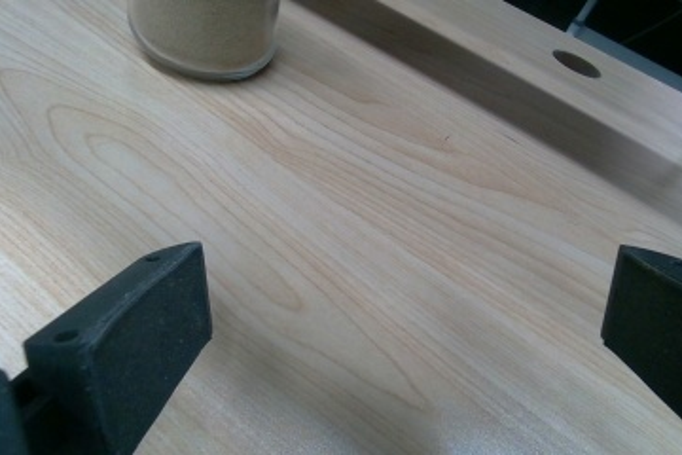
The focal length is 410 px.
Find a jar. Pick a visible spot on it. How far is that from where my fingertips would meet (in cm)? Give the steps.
Where the fingertips would meet: at (401, 251), depth: about 11.2 cm
Jar: at (203, 35), depth: about 11.2 cm
Ahead = object depth - fingertip depth = 11.2 - 11.2 = 0.0 cm
Right of the fingertips: about -5.4 cm
Down from the fingertips: about -5.9 cm
Straight-line distance = sqrt(ahead^2 + right^2 + down^2) = sqrt(0.0^2 + (-5.4)^2 + (-5.9)^2) = 8.0 cm
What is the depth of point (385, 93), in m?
0.15
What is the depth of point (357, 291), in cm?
8.6
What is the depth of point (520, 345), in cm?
8.9
